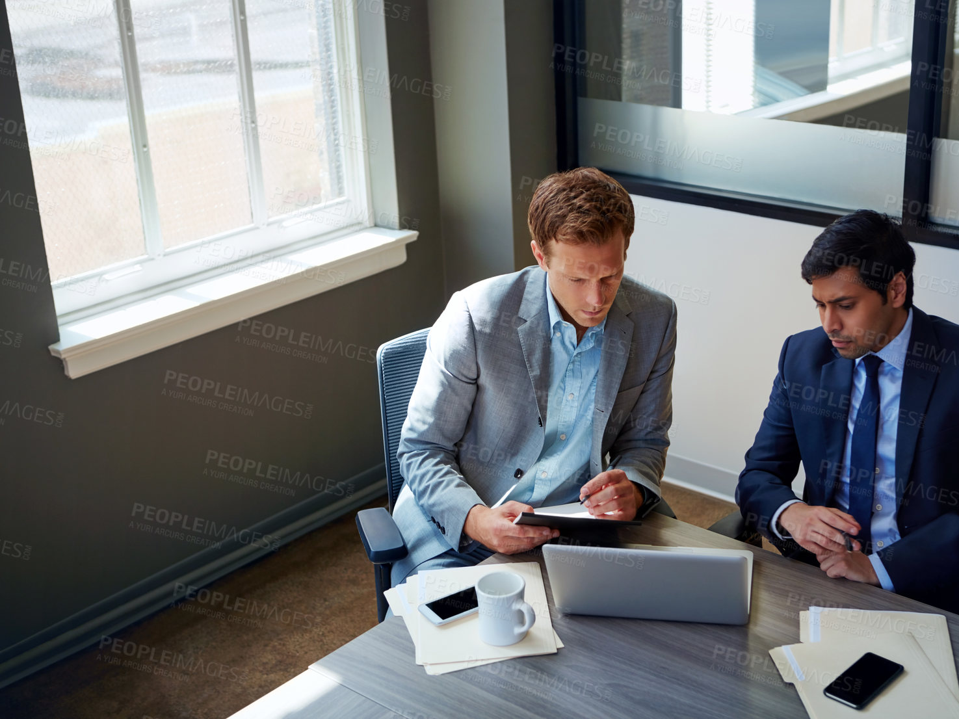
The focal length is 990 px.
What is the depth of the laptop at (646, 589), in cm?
169.4
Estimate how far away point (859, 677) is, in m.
1.571
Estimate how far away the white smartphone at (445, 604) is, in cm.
177.4
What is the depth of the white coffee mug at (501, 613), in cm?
167.7
